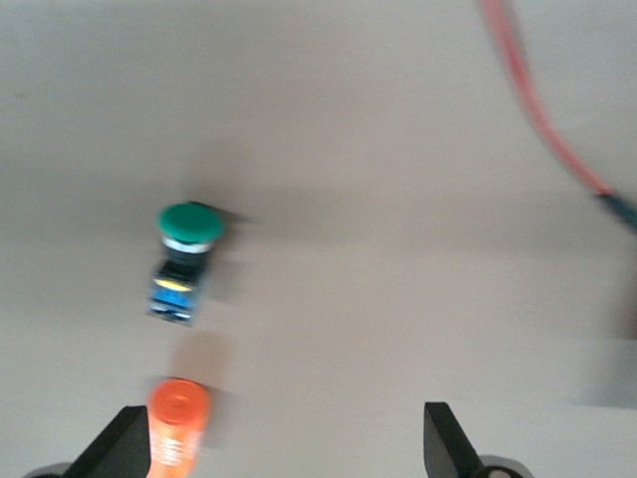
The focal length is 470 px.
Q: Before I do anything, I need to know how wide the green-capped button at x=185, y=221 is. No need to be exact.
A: about 0.04 m
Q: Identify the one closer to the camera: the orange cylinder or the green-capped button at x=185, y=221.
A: the green-capped button
